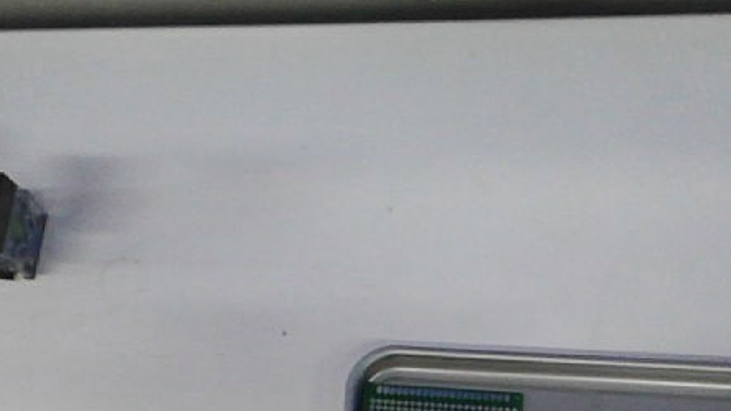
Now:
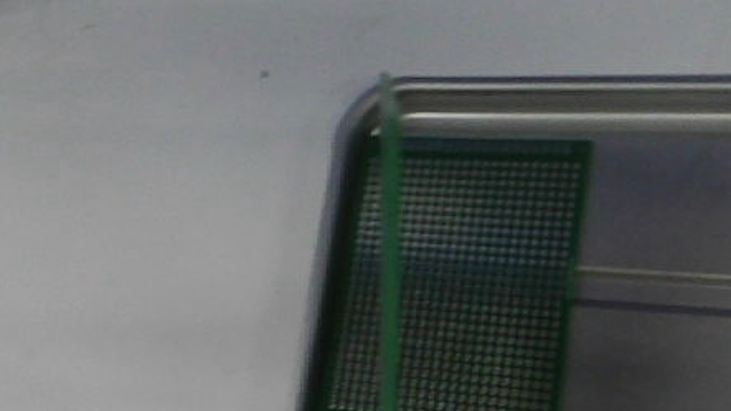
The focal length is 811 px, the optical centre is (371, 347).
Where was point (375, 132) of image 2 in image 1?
[371, 380]
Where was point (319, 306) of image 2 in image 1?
out of view
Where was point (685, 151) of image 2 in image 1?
[585, 402]
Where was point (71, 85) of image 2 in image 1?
[133, 333]
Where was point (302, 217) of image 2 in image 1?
out of view
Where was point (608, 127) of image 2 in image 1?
[534, 384]
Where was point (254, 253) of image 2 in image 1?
out of view
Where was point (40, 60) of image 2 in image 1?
[106, 312]
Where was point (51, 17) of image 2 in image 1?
[115, 280]
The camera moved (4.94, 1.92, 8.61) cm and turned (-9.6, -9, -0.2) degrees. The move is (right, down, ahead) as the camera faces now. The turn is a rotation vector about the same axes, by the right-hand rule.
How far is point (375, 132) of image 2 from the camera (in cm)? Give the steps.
In image 1: (371, 380)
Lens distortion: small
Corrected for the turn = (371, 380) rotated by (9.6, 9, 0.2) degrees = (500, 243)
Parallax in x = 500 − 375 = 125 px
Pixels from centre = 500 − 371 = 129 px
Depth = (focal length × move right − pixels from centre × move ahead) / parallax = (811 × 4.94 − 129 × 8.61) / 125 = (4006.34 − 1110.69) / 125 = 2895.65 / 125 = 23.2 cm
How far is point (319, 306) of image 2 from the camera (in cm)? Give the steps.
In image 1: out of view, so can't triangulate
Depth by eye ≈ 21.5 cm
